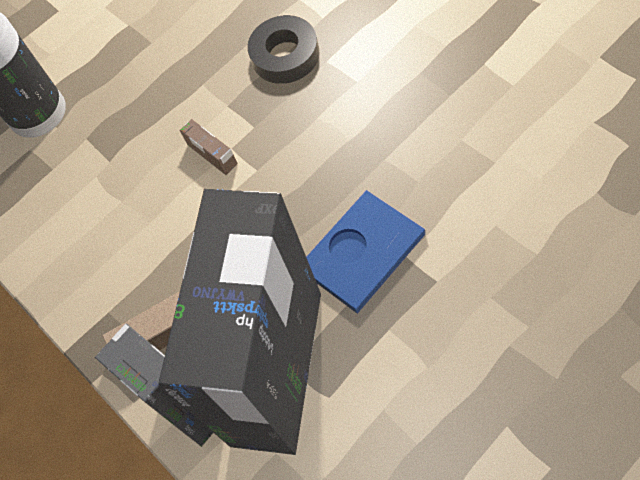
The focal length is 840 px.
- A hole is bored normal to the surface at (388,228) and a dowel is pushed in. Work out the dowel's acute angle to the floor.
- 90 deg
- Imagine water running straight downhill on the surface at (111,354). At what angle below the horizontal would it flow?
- 0 deg
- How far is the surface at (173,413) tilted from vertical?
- 0 deg
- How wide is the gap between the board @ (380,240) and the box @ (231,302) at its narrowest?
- 0.2 inches
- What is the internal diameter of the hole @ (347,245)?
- 1.2 inches
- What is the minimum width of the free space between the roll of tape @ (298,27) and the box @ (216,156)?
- 3.2 inches
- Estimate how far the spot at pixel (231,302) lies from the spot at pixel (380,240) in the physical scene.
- 8.5 inches
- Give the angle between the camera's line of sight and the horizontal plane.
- 62 deg
